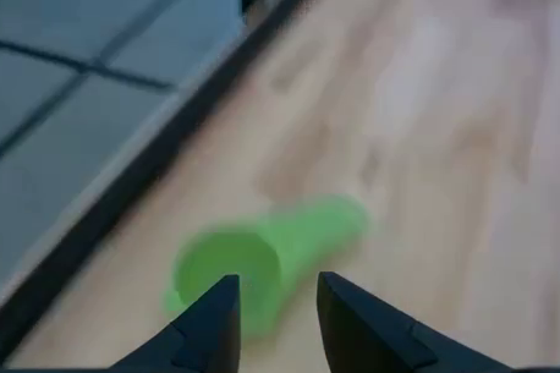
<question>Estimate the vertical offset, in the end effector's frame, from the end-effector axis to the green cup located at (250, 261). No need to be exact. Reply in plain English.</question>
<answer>It's 6 centimeters down in the gripper's frame.</answer>
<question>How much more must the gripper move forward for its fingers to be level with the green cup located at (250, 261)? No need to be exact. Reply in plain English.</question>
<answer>Something like 14 centimeters.</answer>
